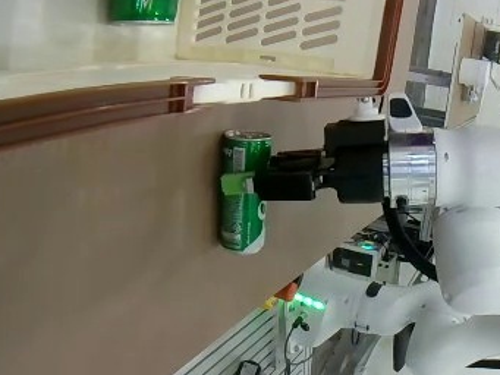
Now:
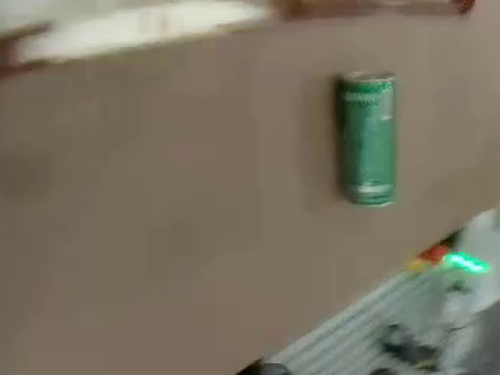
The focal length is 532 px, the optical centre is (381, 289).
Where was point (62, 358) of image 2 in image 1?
out of view
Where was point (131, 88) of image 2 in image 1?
[91, 132]
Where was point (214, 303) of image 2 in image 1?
[133, 332]
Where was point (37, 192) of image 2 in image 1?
[10, 220]
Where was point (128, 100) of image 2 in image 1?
[88, 142]
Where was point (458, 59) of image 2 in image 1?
[318, 118]
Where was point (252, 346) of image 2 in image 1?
[159, 373]
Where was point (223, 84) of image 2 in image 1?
[155, 134]
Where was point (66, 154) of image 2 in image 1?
[37, 187]
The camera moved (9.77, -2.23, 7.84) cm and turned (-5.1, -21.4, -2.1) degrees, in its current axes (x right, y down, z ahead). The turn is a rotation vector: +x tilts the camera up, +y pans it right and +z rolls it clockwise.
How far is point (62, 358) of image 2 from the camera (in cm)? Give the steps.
In image 1: out of view, so can't triangulate
Depth ≈ 34.7 cm
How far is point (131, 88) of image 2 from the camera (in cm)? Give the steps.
In image 1: (91, 132)
Lens distortion: too large to triangulate
Depth ≈ 32.4 cm
